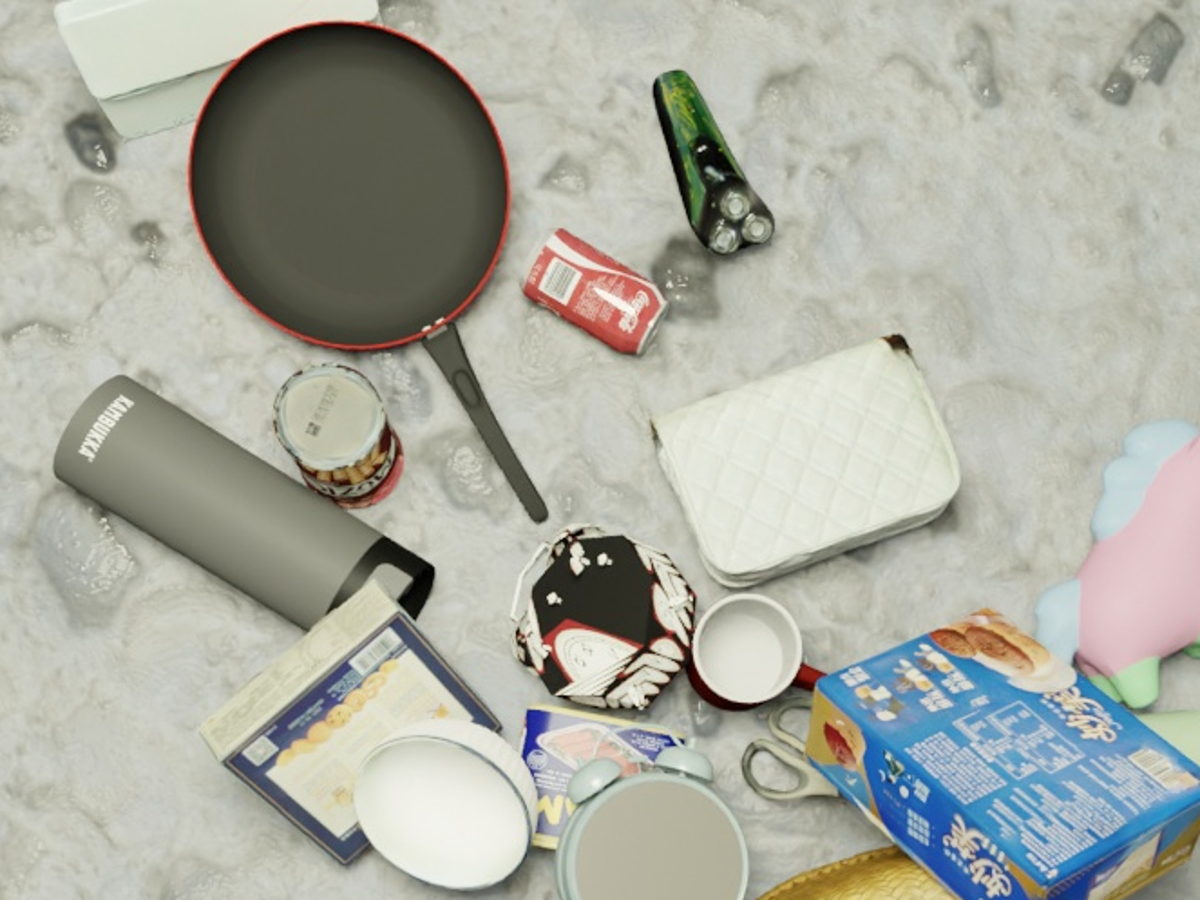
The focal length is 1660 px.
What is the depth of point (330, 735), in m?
1.050
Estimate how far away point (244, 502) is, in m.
1.060
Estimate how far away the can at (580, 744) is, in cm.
112.3
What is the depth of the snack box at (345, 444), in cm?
109.4
